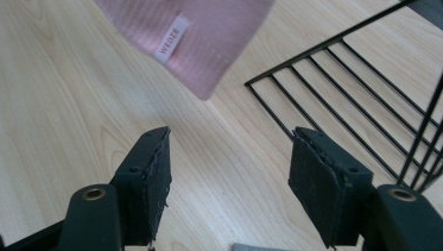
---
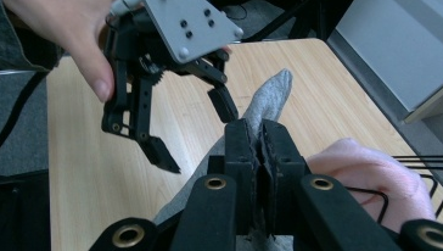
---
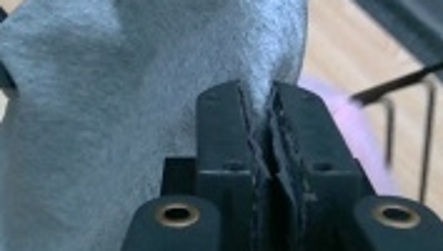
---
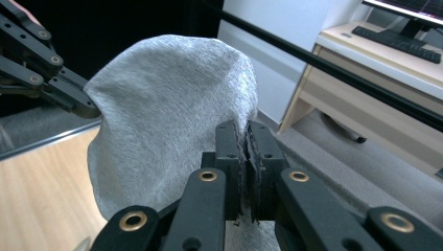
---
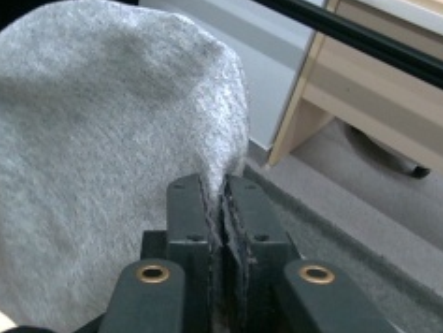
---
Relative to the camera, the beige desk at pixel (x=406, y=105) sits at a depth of 122.1 cm.
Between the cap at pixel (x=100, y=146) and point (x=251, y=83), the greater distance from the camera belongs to point (x=251, y=83).
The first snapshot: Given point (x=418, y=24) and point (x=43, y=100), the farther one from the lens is point (x=418, y=24).
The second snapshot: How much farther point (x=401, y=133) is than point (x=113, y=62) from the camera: 116.6 cm.
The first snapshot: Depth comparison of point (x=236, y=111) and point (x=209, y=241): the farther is point (x=236, y=111).
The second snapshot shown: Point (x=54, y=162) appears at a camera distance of 35.9 cm.
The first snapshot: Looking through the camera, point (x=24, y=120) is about 24.3 cm away.
